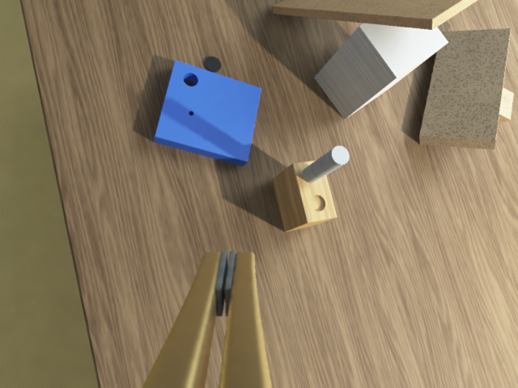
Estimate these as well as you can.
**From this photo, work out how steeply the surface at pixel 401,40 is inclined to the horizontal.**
0°

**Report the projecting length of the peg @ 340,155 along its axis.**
6 cm

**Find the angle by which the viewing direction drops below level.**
68°

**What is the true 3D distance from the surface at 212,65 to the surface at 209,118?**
7 cm

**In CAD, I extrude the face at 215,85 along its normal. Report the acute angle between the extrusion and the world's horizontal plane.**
90°

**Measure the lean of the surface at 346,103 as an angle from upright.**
0°

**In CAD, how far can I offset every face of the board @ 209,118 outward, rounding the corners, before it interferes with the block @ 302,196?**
4 cm

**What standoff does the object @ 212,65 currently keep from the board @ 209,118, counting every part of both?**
1 cm

